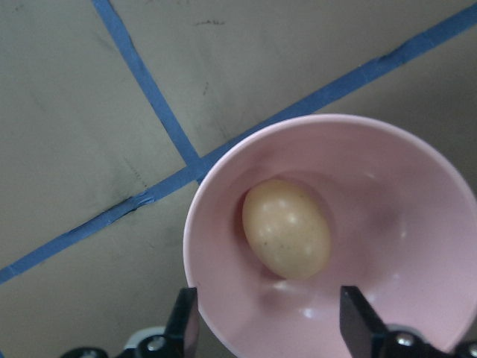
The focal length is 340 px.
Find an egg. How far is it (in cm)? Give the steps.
Location: (285, 225)
Edge pixels: (260, 183), (311, 275)
Apparent span = sqrt((311 - 260)**2 + (275 - 183)**2) = 105 px
Physical span ~ 5.7 cm
Depth = focal length * physical span / apparent span = 340 * 5.7 / 105 = 18.5 cm
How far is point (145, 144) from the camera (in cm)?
22.2
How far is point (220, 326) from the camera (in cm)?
17.8
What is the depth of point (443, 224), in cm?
15.9
